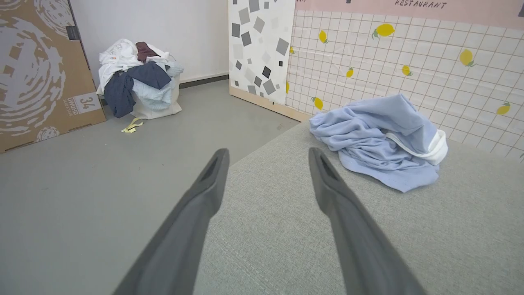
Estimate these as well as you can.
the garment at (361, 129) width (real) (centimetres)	12.1
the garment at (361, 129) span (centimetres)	17.4
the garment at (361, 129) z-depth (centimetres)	31.0
